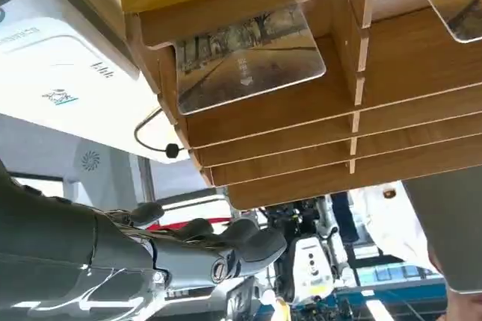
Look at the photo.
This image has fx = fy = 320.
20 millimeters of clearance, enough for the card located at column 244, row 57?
No.
